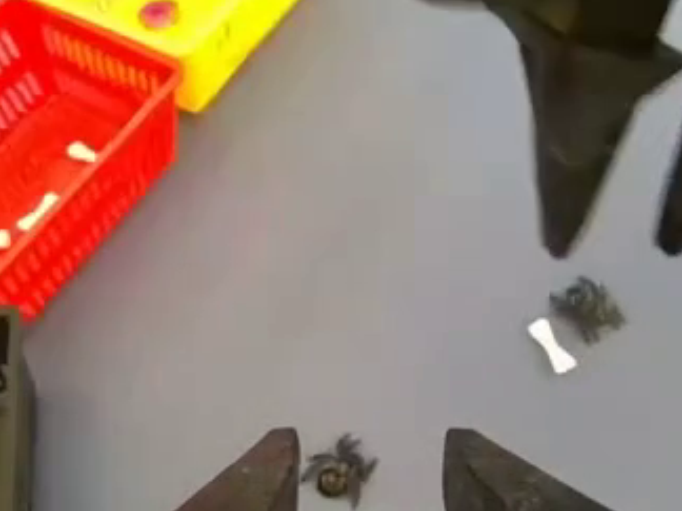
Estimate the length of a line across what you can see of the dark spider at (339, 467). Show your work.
Actual size ≈ 2.8 cm
Edges: (326, 497), (354, 438)
Size in pixels = √((354 − 326)² + (497 − 438)²) = 65 px
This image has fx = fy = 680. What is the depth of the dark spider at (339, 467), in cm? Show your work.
Distance from the camera = focal length × actual size ÷ size in pixels = 680 × 2.8 ÷ 65 = 29.3 cm
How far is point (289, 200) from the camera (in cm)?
34.4
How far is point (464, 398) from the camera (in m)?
0.297
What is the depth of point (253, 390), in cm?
30.3
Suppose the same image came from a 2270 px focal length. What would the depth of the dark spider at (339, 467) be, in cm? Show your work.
Distance from the camera = focal length × actual size ÷ size in pixels = 2270 × 2.8 ÷ 65 = 97.8 cm
